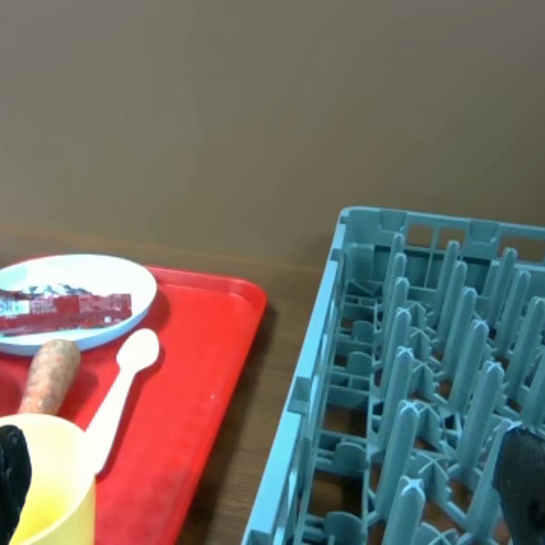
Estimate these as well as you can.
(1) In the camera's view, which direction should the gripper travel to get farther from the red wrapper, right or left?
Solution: right
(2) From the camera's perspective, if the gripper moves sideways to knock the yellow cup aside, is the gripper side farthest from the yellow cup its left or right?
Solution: right
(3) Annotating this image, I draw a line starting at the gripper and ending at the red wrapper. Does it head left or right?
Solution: left
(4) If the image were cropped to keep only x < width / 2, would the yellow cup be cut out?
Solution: no
